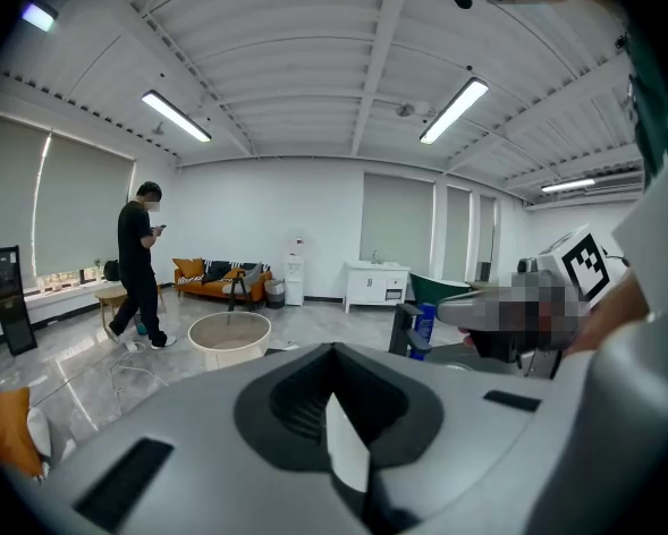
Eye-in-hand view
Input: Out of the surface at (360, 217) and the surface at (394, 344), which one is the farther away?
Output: surface at (360, 217)
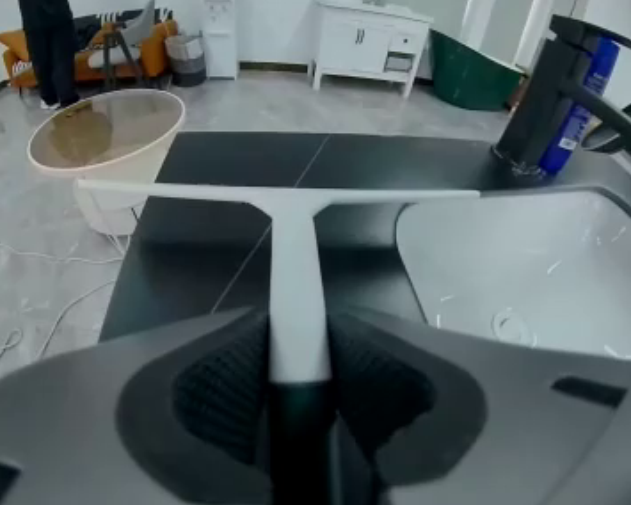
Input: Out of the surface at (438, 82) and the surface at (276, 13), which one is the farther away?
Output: surface at (438, 82)
